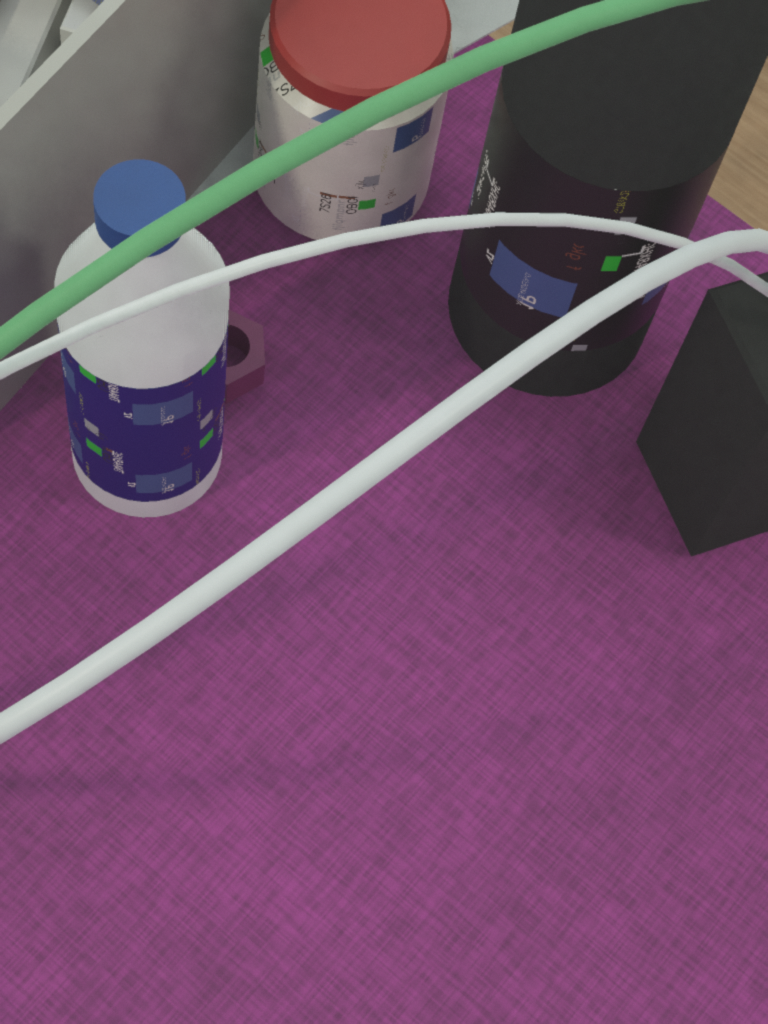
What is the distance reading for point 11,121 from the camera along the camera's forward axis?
0.658 m

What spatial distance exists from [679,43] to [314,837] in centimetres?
32.3

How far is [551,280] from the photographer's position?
74.8 centimetres

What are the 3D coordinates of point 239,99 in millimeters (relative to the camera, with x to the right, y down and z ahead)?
(-62, -178, 836)

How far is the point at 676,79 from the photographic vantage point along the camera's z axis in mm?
631

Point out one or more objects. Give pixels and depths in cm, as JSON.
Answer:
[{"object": "jar", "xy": [334, 76], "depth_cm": 75.2}]

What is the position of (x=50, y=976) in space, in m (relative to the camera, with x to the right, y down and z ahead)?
(-0.122, 0.170, 0.706)

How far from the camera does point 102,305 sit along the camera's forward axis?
2.161 feet

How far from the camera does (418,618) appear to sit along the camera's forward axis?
0.779 metres

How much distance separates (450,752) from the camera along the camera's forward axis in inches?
29.80

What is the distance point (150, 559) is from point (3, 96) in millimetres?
212

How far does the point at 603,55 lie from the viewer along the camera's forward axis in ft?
2.062

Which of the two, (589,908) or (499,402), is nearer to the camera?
(589,908)

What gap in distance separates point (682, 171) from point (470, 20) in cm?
25.7

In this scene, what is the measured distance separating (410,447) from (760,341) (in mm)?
241

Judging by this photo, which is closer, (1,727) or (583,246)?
(1,727)

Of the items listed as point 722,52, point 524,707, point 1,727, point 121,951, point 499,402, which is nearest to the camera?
point 1,727

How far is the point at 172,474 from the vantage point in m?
0.755
